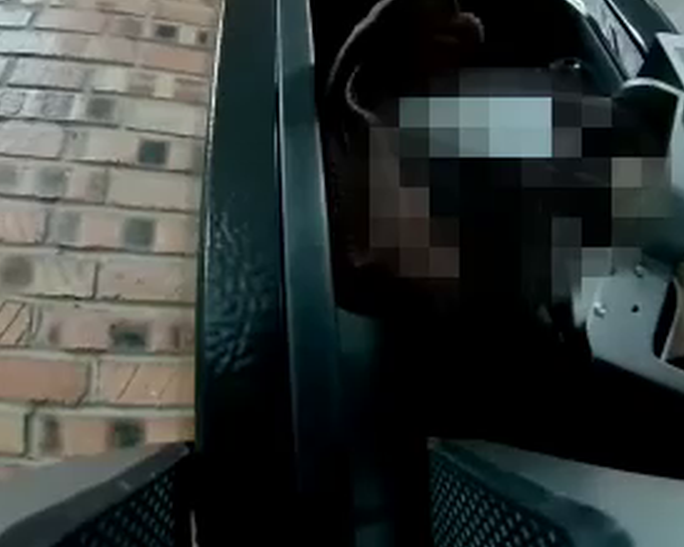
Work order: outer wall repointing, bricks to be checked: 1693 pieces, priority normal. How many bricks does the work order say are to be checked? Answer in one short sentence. The work order says 1693 bricks are to be checked.
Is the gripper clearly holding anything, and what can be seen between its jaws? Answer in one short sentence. It isn't clear that it's holding anything, but a dark upright panel is seen between its jaws.
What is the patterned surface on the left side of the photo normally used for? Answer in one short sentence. A brick wall is normally used to enclose or support a building or to divide spaces.
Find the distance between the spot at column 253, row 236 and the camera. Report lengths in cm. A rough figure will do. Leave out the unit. 9
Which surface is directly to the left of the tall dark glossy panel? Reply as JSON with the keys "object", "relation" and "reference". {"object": "brick wall", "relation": "left of", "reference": "tall dark glossy panel"}
